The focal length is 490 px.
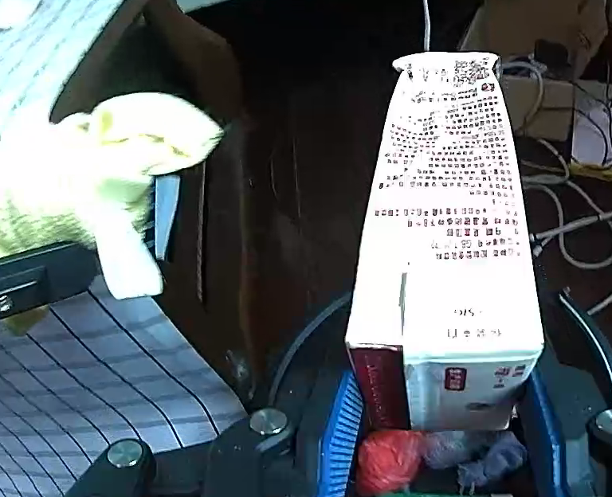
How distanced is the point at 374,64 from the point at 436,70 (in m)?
0.91

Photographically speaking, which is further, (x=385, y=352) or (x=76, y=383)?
(x=76, y=383)

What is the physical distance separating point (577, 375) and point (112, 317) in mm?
305

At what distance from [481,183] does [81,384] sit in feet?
1.33

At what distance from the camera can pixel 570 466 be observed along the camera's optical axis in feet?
0.21

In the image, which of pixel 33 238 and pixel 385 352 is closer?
pixel 385 352

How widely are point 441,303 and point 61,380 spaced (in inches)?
15.99

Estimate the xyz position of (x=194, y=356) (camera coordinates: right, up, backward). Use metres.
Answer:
(-0.089, -0.082, -0.366)

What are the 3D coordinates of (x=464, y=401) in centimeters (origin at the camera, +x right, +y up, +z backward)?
(3.1, -3.2, -9.4)

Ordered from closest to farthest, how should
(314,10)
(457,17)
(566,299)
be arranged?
(566,299)
(457,17)
(314,10)

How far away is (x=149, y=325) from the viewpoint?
0.33 meters

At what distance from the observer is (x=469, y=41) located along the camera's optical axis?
2.623 feet

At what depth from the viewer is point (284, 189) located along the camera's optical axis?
0.80 meters

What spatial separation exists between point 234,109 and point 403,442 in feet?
1.89

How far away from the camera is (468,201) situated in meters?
0.10

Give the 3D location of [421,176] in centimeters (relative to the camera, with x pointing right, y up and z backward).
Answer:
(2.7, 1.7, -11.1)

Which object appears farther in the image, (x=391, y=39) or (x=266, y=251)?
(x=391, y=39)

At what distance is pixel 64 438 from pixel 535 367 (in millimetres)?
538

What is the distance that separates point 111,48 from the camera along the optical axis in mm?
304

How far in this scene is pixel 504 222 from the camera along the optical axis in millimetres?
97

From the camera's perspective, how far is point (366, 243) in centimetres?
10.2

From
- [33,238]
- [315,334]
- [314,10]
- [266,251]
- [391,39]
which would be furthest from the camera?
[314,10]

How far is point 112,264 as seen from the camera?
0.14 meters
